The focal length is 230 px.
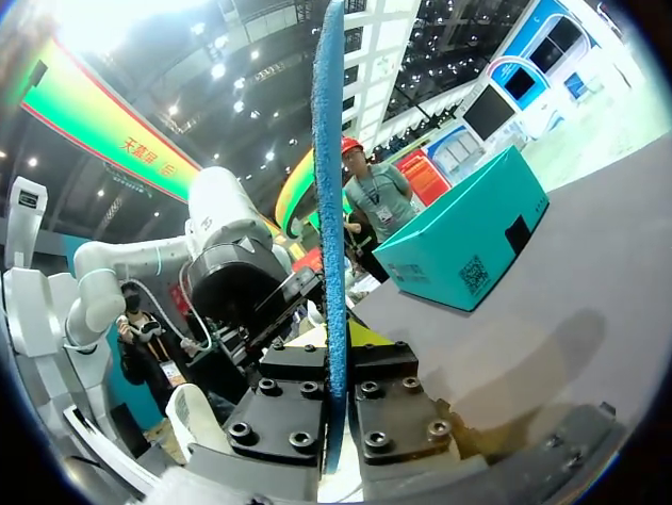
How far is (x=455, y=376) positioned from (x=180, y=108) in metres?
6.017

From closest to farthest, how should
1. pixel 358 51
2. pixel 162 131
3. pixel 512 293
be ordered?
pixel 512 293
pixel 162 131
pixel 358 51

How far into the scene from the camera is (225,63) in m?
3.218

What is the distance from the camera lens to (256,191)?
285.19 inches

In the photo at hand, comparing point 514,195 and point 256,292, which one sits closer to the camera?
point 256,292

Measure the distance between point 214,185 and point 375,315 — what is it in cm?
50.1

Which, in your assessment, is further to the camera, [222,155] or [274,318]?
[222,155]

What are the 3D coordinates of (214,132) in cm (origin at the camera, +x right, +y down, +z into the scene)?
(-317.3, -305.5, 463.7)

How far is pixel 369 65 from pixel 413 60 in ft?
6.331

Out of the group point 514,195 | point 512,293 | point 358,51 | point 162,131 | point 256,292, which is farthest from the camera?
point 358,51

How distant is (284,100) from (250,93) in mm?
1077

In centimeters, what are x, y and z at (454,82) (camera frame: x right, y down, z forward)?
(476.9, -678.1, 623.2)

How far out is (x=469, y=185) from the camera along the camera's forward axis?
49.5cm

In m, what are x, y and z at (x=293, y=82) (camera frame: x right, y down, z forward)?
(-1.153, -4.453, 4.649)

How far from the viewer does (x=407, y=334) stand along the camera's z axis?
366 millimetres

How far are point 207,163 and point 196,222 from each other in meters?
6.596

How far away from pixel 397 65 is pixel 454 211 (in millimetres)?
7863

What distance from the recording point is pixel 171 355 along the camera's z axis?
40.36 inches

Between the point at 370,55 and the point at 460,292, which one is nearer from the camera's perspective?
the point at 460,292

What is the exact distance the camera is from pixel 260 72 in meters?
3.924

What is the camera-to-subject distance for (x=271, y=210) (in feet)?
27.226

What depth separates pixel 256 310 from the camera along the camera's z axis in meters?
0.201

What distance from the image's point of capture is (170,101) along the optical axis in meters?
3.178
